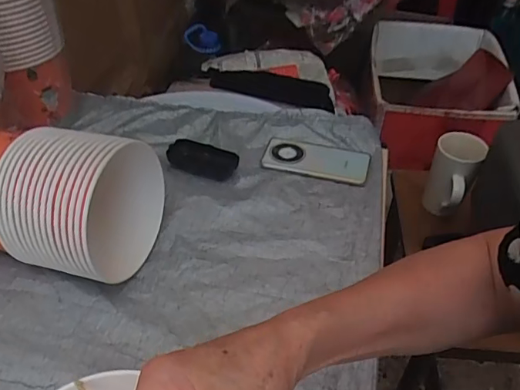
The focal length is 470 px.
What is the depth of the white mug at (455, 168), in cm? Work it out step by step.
Opposite edges: (469, 133), (429, 212)
Actual size across the line of sight ≈ 17.1 cm
Apparent size = √((469 - 429)² + (212 - 133)²) = 89 px
Depth = focal length · actual size / apparent size = 470 · 17.1 / 89 = 90.3 cm
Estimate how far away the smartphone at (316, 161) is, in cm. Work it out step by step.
Opposite edges: (264, 152), (368, 170)
Actual size across the line of sight ≈ 17.0 cm
Apparent size = √((368 - 264)² + (170 - 152)²) = 106 px
Depth = focal length · actual size / apparent size = 470 · 17.0 / 106 = 75.4 cm
